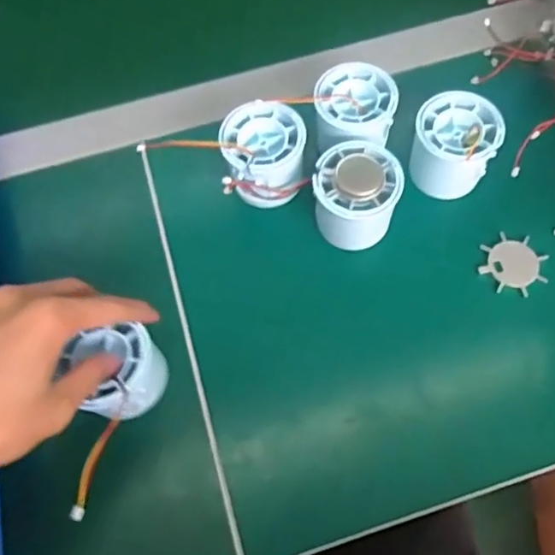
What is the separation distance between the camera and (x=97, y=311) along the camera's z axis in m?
0.299

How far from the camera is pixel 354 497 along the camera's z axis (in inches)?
20.31

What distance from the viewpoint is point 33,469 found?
349mm

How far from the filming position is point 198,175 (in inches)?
17.83

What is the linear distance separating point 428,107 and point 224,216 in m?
0.180

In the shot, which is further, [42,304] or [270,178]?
[270,178]

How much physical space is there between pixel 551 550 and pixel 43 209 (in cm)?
90.0

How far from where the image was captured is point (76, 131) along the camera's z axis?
46.9 centimetres

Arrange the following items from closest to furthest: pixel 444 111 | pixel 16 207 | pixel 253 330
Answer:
1. pixel 444 111
2. pixel 16 207
3. pixel 253 330

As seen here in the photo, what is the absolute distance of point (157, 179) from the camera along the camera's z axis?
0.442m

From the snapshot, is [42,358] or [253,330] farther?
[253,330]

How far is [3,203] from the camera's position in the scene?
0.419 metres

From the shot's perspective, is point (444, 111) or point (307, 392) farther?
point (307, 392)

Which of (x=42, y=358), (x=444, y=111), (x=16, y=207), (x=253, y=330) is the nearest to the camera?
(x=42, y=358)

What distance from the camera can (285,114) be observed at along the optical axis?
1.268 ft

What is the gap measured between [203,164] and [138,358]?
0.586 feet

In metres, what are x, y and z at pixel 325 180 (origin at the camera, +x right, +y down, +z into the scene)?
(0.030, -0.061, 0.364)

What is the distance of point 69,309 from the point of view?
0.284 metres

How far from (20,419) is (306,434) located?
0.295 metres

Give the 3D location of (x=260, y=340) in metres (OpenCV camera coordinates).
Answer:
(-0.014, 0.053, 0.504)

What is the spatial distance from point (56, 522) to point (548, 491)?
804mm

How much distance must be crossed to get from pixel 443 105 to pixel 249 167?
13.7 cm

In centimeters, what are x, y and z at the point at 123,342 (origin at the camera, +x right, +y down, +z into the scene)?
(-8.6, 3.6, 33.7)
